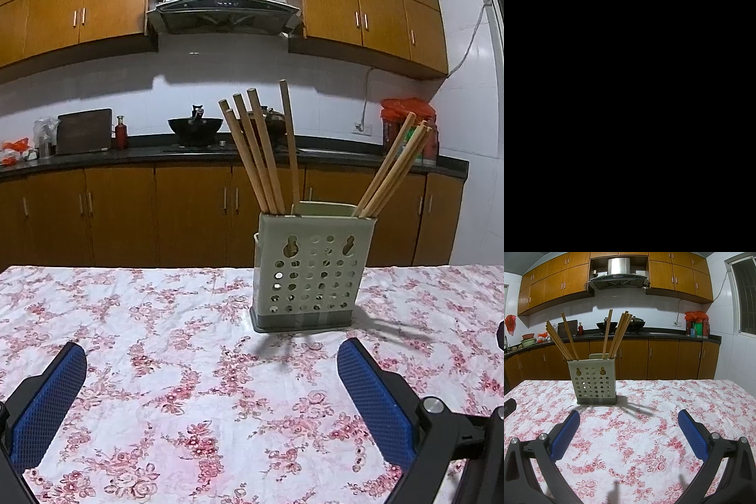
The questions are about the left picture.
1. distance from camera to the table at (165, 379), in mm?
269 mm
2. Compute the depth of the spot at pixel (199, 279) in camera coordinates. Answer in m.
0.472 m
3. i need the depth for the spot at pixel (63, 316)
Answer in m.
0.340 m
